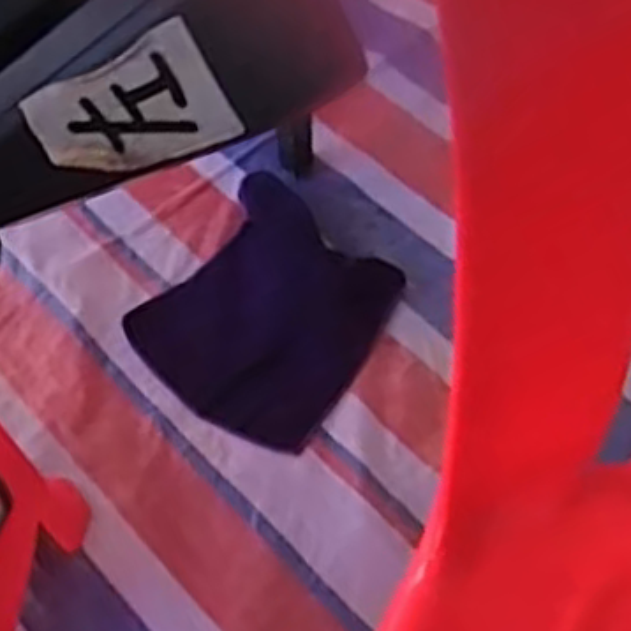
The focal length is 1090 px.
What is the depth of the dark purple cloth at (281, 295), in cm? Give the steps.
Opposite edges: (307, 205), (170, 390)
Physical size ≈ 24.7 cm
Size in the image = √((307 - 170)² + (390 - 205)²) = 230 px
Distance = focal length × physical size / size in the image = 1090 × 24.7 / 230 = 117.1 cm
